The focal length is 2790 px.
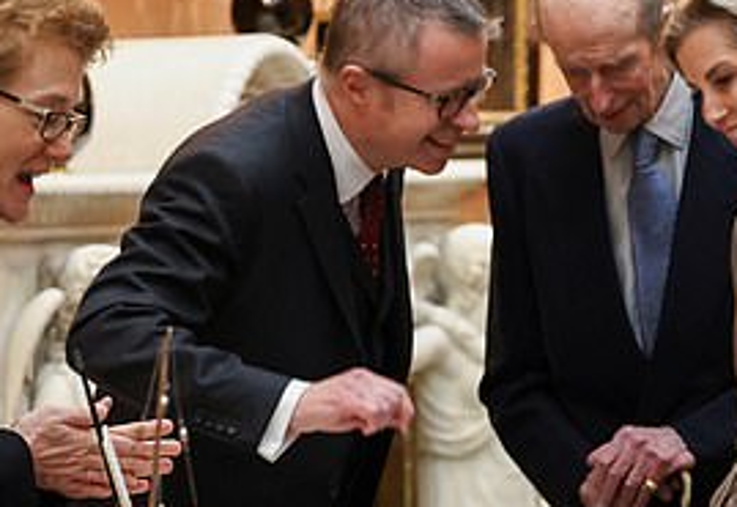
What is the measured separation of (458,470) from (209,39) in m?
1.44

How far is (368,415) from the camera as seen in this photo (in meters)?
3.77

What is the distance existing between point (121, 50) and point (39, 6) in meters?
2.94

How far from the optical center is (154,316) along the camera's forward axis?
13.8ft

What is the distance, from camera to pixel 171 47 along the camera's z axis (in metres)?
6.42

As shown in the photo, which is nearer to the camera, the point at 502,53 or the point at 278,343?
the point at 278,343

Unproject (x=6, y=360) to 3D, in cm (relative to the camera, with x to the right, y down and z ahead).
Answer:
(-77, 23, 602)

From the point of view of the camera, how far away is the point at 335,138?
14.6 feet

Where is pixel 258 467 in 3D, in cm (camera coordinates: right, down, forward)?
(-17, 33, 429)

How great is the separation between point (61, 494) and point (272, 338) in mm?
902

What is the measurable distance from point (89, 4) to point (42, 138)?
0.66 ft

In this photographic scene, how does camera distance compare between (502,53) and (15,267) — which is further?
(502,53)

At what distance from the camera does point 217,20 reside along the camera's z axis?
7209 millimetres

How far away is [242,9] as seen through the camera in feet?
22.6

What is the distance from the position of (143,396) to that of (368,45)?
26.4 inches

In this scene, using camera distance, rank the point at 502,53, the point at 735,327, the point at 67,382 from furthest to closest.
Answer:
the point at 502,53, the point at 67,382, the point at 735,327

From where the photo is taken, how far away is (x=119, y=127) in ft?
20.7

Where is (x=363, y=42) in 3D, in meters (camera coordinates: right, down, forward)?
(-0.01, -0.33, 4.41)

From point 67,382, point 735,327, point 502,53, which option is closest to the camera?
point 735,327

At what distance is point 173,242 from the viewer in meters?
4.32

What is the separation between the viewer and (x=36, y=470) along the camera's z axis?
136 inches

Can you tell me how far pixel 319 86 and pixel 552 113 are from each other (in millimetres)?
634
